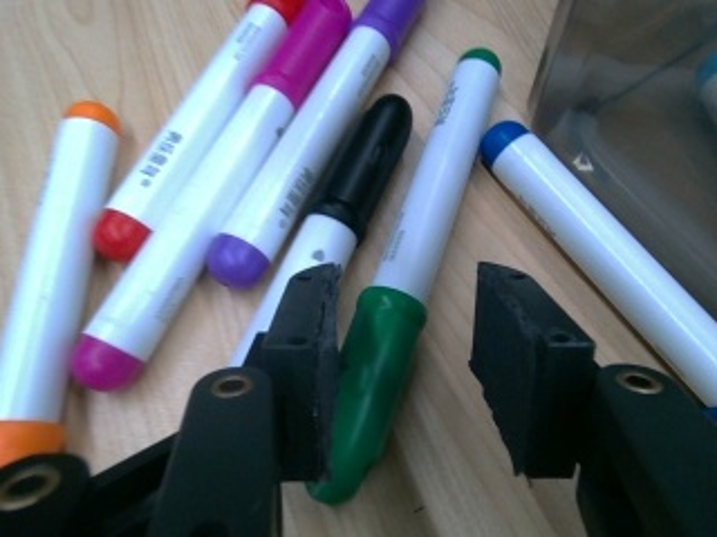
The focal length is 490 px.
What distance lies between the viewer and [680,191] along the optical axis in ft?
0.46

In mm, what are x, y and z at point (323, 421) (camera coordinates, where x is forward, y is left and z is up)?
(71, 5, -22)

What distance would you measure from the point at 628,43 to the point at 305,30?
0.11 meters

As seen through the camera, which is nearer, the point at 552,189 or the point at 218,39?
the point at 552,189

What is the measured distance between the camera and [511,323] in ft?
0.25

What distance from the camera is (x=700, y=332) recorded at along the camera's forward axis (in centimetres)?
11.1

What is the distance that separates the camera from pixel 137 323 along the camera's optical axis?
112mm

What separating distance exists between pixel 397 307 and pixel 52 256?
83 millimetres

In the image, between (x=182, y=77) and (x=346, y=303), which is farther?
(x=182, y=77)

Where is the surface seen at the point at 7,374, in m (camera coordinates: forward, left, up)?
(0.104, 0.074, -0.023)

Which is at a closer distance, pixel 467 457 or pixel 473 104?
pixel 467 457

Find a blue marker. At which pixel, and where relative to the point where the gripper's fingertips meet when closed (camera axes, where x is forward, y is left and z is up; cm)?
[610,258], offset (0.9, -5.3, 0.9)

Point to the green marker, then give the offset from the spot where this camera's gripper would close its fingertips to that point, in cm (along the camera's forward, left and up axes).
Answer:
(431, 211), offset (1.1, -0.8, 2.1)

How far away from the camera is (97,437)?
0.11 metres

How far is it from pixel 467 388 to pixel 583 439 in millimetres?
50

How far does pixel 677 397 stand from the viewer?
0.203ft

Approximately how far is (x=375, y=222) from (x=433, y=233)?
22mm

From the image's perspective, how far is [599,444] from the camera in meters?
0.07

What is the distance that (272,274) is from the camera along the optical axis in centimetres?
13.0

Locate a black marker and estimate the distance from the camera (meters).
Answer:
(359, 168), 0.127 meters
